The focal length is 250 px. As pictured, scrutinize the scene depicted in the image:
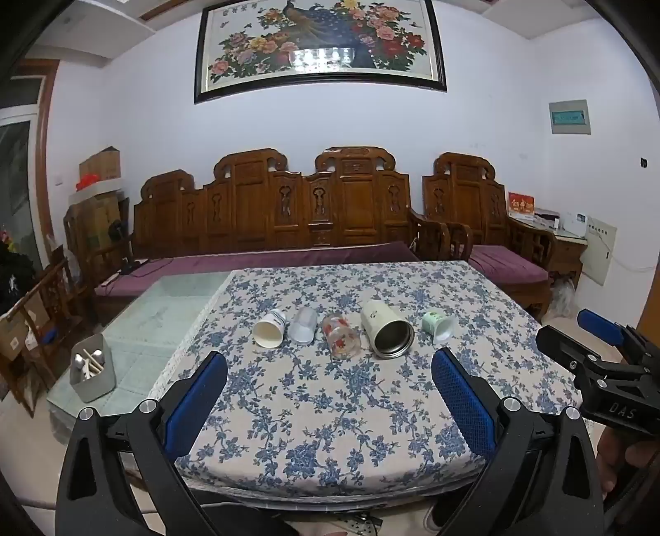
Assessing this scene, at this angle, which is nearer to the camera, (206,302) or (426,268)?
(206,302)

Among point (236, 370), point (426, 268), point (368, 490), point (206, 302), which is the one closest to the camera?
point (368, 490)

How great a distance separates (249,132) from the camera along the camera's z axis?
4.751ft

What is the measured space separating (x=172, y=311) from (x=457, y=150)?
1.914 m

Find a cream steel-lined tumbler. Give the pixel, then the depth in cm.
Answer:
(388, 333), 51.3 cm

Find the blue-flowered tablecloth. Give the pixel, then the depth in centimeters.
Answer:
[338, 412], 38.7 centimeters

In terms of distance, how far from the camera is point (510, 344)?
49.5 cm

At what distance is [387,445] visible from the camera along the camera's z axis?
1.049 ft

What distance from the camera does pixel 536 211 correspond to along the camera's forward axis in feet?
4.890

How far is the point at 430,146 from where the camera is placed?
1479mm

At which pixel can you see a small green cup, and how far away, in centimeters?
(438, 326), 52.8 centimeters

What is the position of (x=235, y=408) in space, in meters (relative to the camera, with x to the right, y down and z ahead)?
(-0.167, 0.229, 0.390)

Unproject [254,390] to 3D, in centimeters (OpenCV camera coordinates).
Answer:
(-14.3, 20.9, 43.6)

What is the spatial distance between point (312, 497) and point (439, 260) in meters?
1.074

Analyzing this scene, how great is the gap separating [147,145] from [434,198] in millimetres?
2236

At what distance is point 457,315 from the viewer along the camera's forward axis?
2.088 ft

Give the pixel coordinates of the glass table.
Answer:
[165, 313]

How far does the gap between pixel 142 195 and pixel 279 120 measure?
4.039ft

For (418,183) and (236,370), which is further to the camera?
(418,183)

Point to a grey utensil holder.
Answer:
[93,369]

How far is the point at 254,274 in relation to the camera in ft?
3.119

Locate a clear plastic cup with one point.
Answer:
(303,325)

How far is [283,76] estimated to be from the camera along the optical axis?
4.218 ft
